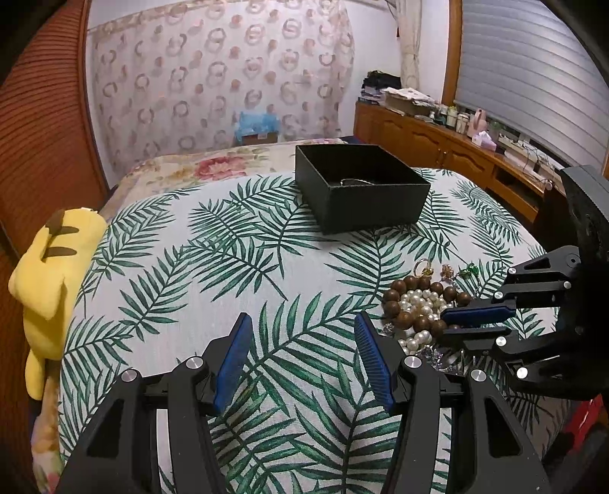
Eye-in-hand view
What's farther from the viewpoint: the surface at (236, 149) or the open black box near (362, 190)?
The surface at (236, 149)
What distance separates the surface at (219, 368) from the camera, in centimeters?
Approx. 7.5 cm
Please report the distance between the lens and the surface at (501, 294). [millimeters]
Approx. 123 mm
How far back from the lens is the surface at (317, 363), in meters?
Approx. 0.146 m
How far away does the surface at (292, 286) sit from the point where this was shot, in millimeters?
Approx. 193 mm
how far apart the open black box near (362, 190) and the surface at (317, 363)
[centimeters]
Approx. 15.6 cm
